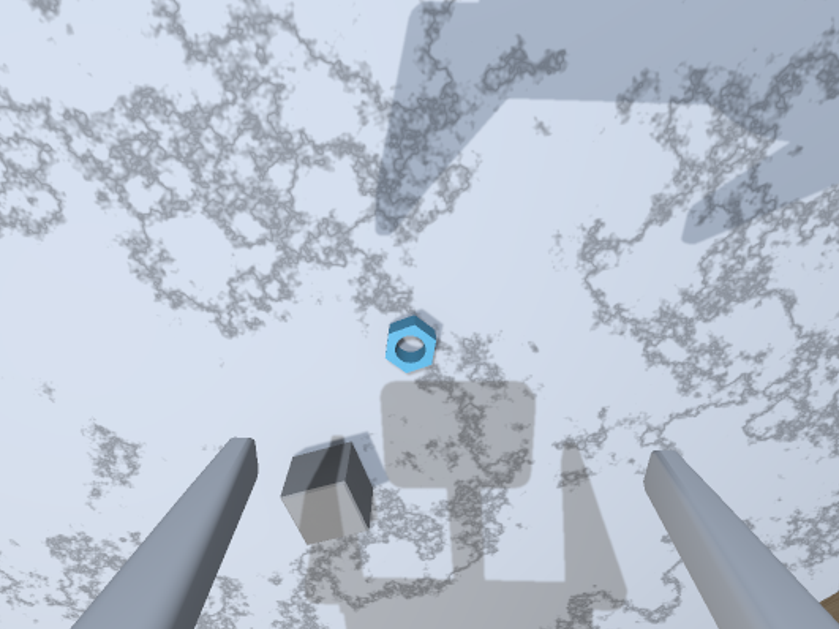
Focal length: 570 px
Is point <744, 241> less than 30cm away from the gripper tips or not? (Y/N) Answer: Y
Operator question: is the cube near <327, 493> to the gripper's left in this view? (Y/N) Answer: Y
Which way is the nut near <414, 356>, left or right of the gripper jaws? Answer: left
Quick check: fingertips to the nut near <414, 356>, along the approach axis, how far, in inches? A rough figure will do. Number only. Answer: 4
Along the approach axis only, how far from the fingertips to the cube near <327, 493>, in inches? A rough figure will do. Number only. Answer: 3
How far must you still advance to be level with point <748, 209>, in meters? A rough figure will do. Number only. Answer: 0.11
